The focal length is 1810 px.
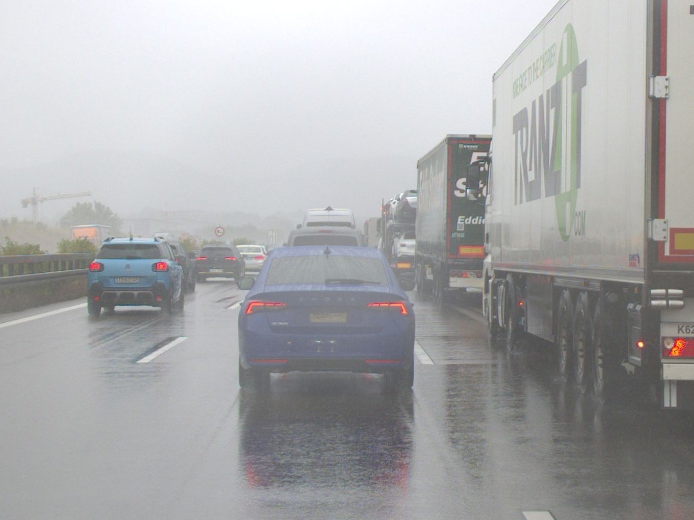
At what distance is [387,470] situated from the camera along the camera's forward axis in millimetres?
17019

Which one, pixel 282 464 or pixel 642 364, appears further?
pixel 282 464

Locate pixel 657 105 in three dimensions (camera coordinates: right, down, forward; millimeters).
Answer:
(2274, -1123, 13191)

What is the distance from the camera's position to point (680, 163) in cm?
1314

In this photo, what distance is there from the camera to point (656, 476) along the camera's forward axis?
13.1 meters

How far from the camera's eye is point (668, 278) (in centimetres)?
1319

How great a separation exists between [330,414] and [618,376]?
173 inches

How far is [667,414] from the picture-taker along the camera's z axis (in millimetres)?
13098

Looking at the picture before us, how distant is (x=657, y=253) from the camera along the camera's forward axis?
13182 millimetres

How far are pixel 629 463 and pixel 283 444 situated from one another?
15.5 ft

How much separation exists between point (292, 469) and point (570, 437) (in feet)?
14.5

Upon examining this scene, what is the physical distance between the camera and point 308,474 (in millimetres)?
16950

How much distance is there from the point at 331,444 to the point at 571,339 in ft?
14.0

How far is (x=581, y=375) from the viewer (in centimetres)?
1328

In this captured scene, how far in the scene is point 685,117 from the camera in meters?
13.2

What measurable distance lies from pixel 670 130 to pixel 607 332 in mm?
1540

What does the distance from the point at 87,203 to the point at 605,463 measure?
1959 cm

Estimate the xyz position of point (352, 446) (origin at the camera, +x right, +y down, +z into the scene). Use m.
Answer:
(0.05, 1.75, 17.04)

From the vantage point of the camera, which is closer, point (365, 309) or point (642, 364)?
point (642, 364)

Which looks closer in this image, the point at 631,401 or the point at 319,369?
the point at 631,401

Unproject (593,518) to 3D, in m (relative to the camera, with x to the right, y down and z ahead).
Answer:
(1.80, 1.88, 13.19)
